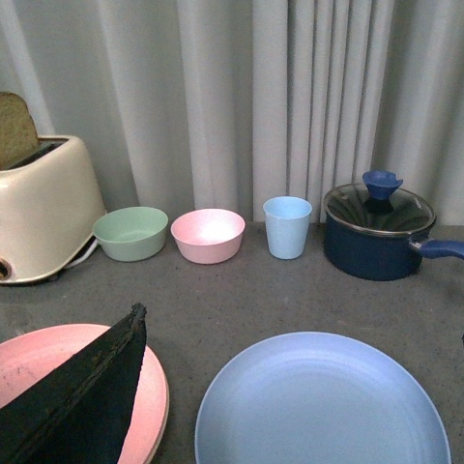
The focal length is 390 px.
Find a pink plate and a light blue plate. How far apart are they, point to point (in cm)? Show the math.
Pink plate: at (19, 371), depth ≈ 40.0 cm
Light blue plate: at (320, 407), depth ≈ 38.5 cm
Difference across the image ≈ 31.4 cm
Depth difference = 40.0 - 38.5 = 1.5 cm
Total distance = √(difference across the image² + depth difference²) = √(31.4² + 1.5²) = 31.4 cm
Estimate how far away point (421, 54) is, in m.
0.579
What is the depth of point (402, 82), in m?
0.619
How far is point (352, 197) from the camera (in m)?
0.615
